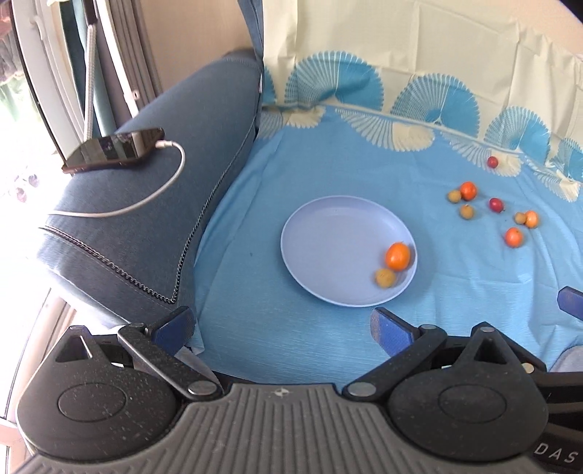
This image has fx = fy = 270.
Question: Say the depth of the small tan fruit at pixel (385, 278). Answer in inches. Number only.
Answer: 13

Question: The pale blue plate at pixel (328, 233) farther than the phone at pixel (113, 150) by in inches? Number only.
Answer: 4

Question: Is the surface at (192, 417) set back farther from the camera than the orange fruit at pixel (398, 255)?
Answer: No

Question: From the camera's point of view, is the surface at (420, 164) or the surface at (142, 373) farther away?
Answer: surface at (420, 164)

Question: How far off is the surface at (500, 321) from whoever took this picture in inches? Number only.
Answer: 12

